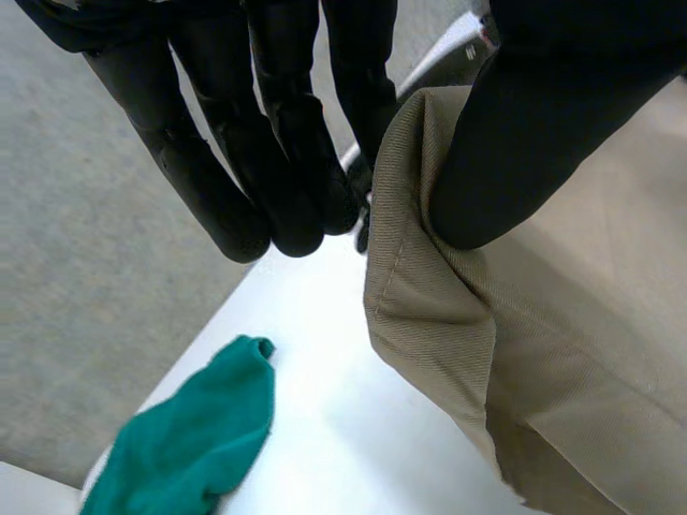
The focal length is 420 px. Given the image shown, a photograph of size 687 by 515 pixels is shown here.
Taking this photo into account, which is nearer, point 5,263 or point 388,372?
point 388,372

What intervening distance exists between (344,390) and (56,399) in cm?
53.5

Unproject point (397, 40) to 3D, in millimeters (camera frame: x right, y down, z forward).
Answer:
(115, -477, 904)

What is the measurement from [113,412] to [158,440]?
263mm

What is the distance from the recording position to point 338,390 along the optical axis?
0.42 meters

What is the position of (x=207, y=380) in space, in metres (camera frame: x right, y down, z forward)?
(-0.171, 0.149, 0.525)

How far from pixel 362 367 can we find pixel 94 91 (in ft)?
1.92

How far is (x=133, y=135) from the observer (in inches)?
26.53

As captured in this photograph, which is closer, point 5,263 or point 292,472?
point 292,472

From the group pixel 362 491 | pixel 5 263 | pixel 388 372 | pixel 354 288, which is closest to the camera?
pixel 362 491

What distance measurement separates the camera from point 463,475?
28.9cm

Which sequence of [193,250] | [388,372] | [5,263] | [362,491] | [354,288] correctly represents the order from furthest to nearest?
[193,250]
[5,263]
[354,288]
[388,372]
[362,491]

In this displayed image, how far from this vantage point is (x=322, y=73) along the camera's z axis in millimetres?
824

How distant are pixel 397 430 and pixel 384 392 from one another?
0.137 ft

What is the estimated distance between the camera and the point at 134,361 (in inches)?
28.32

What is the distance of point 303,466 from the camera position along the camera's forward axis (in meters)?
0.38

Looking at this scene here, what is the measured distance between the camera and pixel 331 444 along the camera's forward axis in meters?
0.38

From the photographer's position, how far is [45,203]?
0.63 meters

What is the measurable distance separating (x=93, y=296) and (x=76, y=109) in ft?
0.95

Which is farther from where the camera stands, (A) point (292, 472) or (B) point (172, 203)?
(B) point (172, 203)

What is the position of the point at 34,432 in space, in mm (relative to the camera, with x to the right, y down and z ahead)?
(-489, 272, 659)

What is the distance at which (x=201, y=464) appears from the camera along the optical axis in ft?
1.34

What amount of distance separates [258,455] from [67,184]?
0.51 m
